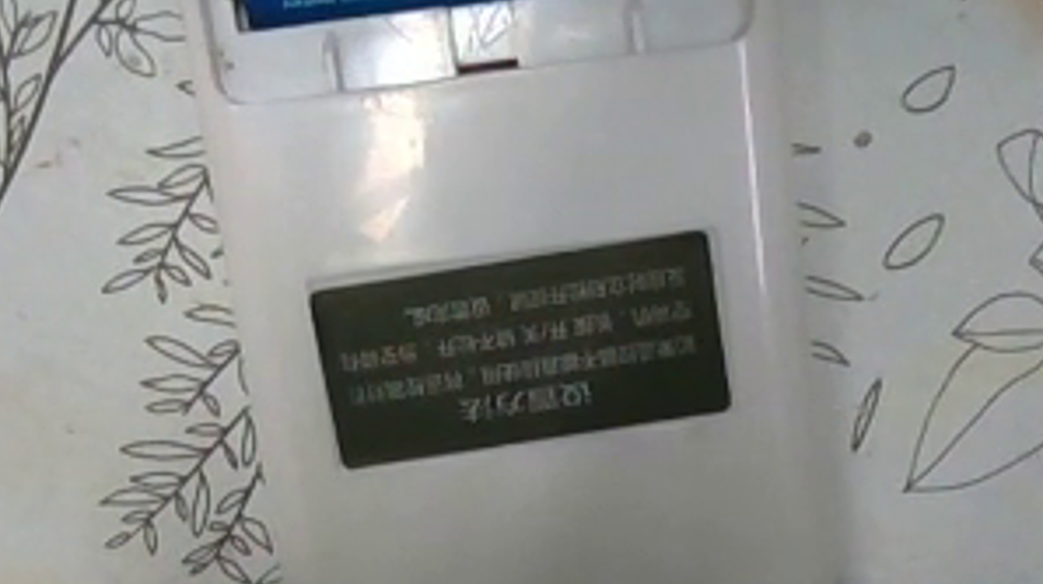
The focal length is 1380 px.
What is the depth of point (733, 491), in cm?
13.0
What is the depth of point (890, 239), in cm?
14.3
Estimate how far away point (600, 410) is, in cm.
12.8
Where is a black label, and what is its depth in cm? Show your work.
Pixel: (568, 340)
Edge pixels: (326, 380), (714, 321)
Apparent size = sqrt((714 - 326)^2 + (380 - 321)^2) = 392 px
Actual size ≈ 3.6 cm
Depth = focal length * actual size / apparent size = 1380 * 3.6 / 392 = 12.7 cm
